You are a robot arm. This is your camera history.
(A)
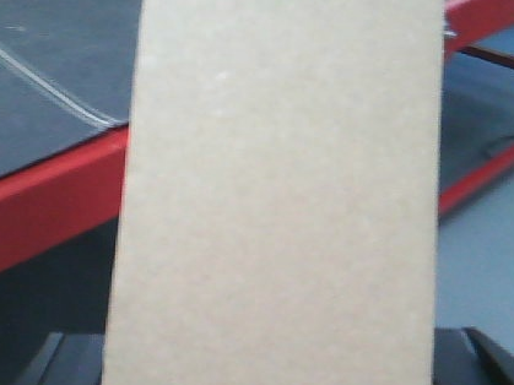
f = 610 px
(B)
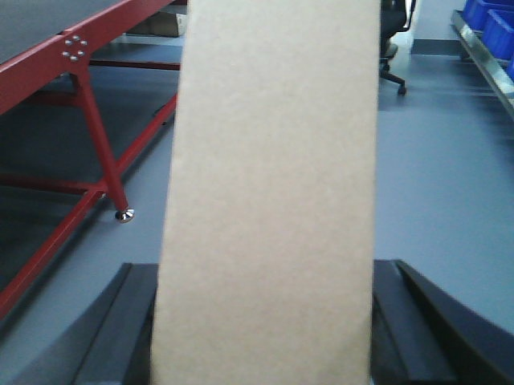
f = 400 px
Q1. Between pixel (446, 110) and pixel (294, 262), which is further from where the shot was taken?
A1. Pixel (446, 110)

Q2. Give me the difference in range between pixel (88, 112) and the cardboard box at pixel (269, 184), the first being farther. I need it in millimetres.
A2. 1269mm

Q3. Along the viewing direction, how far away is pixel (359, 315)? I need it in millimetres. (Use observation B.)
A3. 85mm

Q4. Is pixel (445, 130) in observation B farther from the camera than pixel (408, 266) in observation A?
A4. Yes

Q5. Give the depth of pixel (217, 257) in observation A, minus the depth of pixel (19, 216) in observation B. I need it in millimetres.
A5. -1656mm

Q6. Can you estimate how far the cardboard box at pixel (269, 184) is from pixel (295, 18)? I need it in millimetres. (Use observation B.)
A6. 41mm

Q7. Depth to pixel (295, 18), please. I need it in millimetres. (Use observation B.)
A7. 96mm

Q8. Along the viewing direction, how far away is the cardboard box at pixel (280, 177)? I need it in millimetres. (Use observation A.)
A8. 92mm

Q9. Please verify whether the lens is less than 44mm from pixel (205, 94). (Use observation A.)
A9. No

